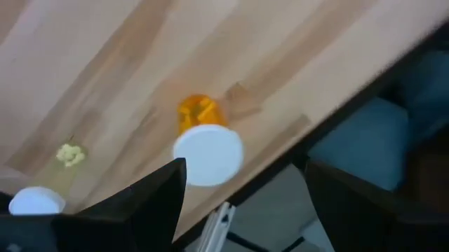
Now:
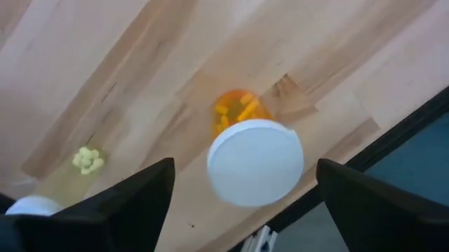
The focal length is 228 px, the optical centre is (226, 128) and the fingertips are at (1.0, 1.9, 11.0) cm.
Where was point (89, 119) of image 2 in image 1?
[70, 121]
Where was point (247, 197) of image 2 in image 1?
[203, 179]
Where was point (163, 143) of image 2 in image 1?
[137, 139]
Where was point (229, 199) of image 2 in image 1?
[189, 181]
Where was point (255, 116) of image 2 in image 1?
[211, 117]
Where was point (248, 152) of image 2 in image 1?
[202, 148]
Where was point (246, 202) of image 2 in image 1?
[201, 183]
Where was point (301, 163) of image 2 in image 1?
[239, 155]
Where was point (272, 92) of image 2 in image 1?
[226, 96]
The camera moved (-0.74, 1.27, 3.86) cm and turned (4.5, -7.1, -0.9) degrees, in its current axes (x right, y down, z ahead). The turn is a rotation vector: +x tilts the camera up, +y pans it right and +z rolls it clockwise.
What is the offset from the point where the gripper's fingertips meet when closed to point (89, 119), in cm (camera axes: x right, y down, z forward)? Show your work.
Match in image 1: (70, 121)
Lens distortion: small
With the camera's turn undone = (70, 121) rotated by (-4.5, 7.1, 0.9) degrees = (108, 137)
Disparity in x = 108 - 89 = 19 px
Pixels from centre = 108 - 226 = -118 px
Depth = (focal length * move right - pixels from centre * move ahead) / disparity = (228 * (-0.74) - (-118) * 3.86) / 19 = (-168.72 - (-455.48)) / 19 = 286.76 / 19 = 15.1 cm
Right of the camera = (x - centre x) * depth / focal length = (89 - 226) * 15.1 / 228 = -9.1 cm
Down from the camera = (y - centre y) * depth / focal length = (119 - 128) * 15.1 / 228 = -0.6 cm
From the fingertips = (right, down, depth) - fingertips = (-9.1, -0.6, 15.1) - (1.0, 1.9, 11.0) = (-10.1, -2.5, 4.1) cm
Between the fingers? no
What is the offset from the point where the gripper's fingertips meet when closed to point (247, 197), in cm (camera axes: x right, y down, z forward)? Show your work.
Match in image 1: (203, 179)
Lens distortion: small
With the camera's turn undone = (203, 179) rotated by (-4.5, 7.1, 0.9) degrees = (230, 198)
Disparity in x = 230 - 247 = -17 px
Pixels from centre = 230 - 226 = 4 px
Depth = (focal length * move right - pixels from centre * move ahead) / disparity = (228 * (-0.74) - 4 * 3.86) / (-17) = (-168.72 - 15.44) / (-17) = -184.16 / (-17) = 10.8 cm
Right of the camera = (x - centre x) * depth / focal length = (247 - 226) * 10.8 / 228 = 1.0 cm
Down from the camera = (y - centre y) * depth / focal length = (197 - 128) * 10.8 / 228 = 3.3 cm
From the fingertips = (right, down, depth) - fingertips = (1.0, 3.3, 10.8) - (1.0, 1.9, 11.0) = (0.0, 1.4, -0.2) cm
Between the fingers? maybe
